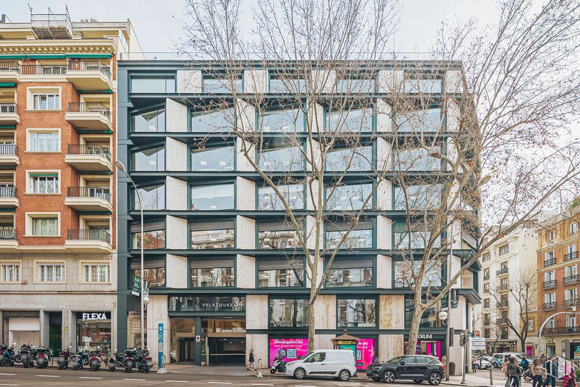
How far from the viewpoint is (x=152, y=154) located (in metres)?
36.3

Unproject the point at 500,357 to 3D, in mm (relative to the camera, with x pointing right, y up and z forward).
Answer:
(20856, -16221, 51375)

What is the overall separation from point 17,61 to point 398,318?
31.3 m

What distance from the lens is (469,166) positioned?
81.0ft

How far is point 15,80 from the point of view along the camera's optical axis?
34938 millimetres

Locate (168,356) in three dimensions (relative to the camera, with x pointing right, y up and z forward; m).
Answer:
(-8.06, -10.78, 34.41)

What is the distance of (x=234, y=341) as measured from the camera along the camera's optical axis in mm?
35844

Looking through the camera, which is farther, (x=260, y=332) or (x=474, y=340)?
(x=260, y=332)

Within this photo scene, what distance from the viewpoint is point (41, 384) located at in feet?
60.6

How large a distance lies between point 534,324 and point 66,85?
202 feet

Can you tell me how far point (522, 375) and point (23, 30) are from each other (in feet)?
137

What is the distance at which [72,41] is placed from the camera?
116 ft

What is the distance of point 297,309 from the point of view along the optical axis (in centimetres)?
3500

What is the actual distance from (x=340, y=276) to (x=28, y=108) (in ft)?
78.4

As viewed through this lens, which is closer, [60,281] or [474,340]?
[474,340]

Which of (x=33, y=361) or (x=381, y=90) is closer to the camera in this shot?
(x=33, y=361)

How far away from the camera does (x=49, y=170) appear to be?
34594 millimetres

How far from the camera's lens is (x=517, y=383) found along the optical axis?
23.5 meters

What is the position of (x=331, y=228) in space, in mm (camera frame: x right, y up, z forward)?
(2822, -2419, 35750)

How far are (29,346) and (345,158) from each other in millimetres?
21173

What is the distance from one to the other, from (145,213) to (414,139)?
18.7 m
